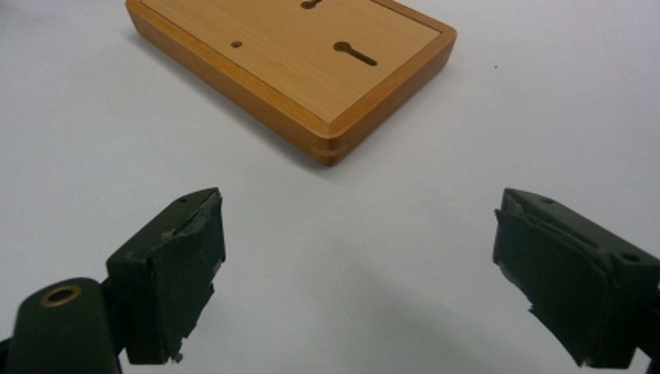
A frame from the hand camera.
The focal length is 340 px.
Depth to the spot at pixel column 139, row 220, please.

It's roughly 150 millimetres from the lens.

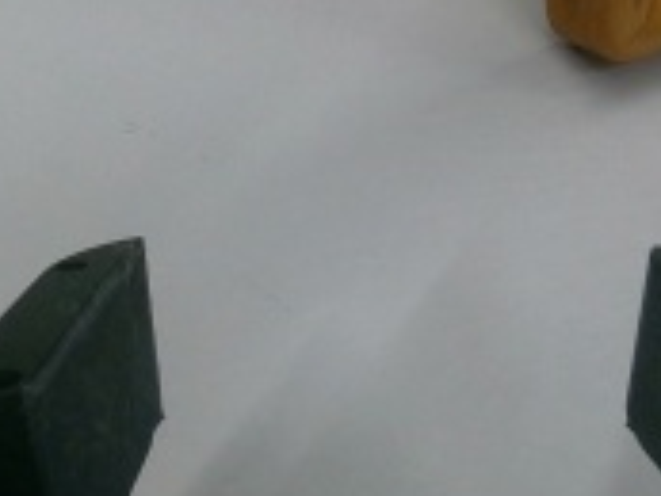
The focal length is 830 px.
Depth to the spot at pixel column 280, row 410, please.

It's roughly 136 millimetres from the lens.

